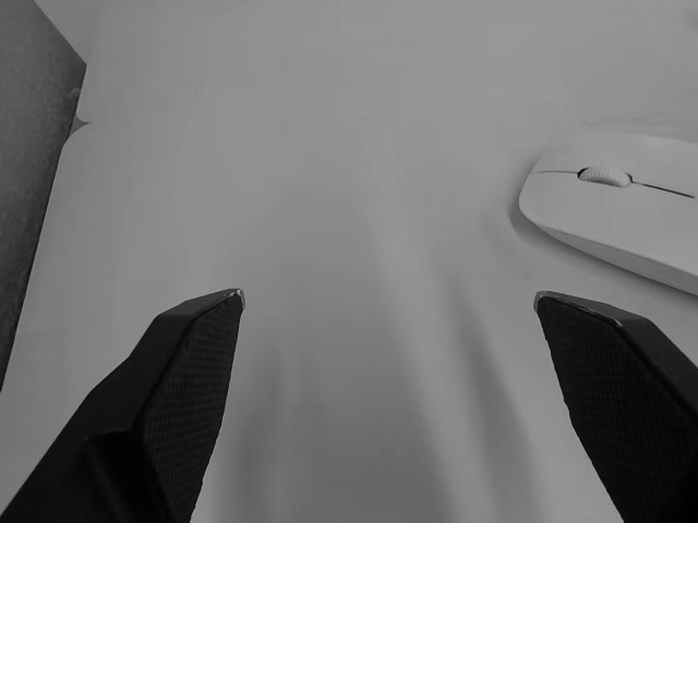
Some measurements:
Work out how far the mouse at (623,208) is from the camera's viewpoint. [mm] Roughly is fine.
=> 165 mm.
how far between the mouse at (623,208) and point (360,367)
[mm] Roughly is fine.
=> Approximately 118 mm.
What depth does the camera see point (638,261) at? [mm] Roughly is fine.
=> That's 153 mm.
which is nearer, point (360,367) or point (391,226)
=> That would be point (360,367).
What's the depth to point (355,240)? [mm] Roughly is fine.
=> Close to 201 mm.
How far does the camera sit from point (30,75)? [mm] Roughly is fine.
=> Roughly 353 mm.
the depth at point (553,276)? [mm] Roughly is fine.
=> I'd estimate 169 mm.
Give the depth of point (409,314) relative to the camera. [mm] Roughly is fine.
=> Around 175 mm.
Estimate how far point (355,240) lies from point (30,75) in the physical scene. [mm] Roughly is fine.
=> I'd say 339 mm.
